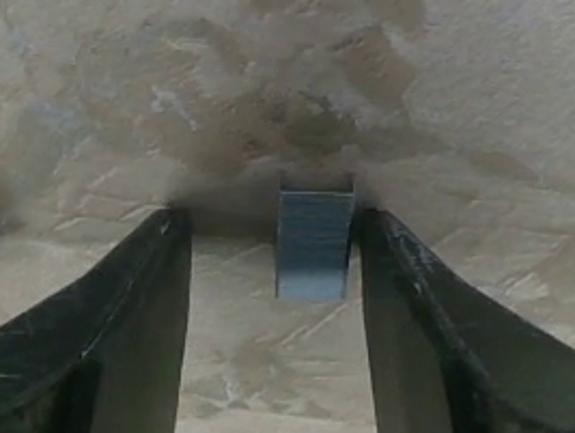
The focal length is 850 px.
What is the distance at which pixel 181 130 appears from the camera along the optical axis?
0.139m

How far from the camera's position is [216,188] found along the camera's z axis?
14.6 centimetres

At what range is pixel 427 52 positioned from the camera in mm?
128

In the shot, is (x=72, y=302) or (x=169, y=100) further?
(x=169, y=100)

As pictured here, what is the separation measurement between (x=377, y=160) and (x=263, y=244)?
2.7 centimetres

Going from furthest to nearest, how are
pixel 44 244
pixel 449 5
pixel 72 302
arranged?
pixel 44 244 > pixel 449 5 > pixel 72 302

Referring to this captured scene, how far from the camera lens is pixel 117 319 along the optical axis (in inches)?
3.73

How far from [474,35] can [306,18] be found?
0.084 ft

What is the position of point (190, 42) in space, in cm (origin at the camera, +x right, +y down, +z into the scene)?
(-1.5, -2.7, 12.8)

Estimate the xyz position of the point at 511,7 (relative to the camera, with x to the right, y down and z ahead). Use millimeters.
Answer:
(33, -31, 123)

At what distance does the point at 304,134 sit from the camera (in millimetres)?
139

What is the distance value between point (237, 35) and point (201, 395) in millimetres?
86

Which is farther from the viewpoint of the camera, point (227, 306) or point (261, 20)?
point (227, 306)

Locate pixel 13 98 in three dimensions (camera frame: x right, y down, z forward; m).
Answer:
(-0.044, -0.019, 0.135)

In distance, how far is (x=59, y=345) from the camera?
0.088 metres

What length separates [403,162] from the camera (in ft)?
0.467

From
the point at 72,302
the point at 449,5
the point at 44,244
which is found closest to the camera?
the point at 72,302

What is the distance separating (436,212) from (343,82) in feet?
0.104

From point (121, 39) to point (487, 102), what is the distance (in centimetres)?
5.8

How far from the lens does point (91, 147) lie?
141 millimetres

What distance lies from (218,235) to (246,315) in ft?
0.069

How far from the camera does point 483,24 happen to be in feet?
0.410
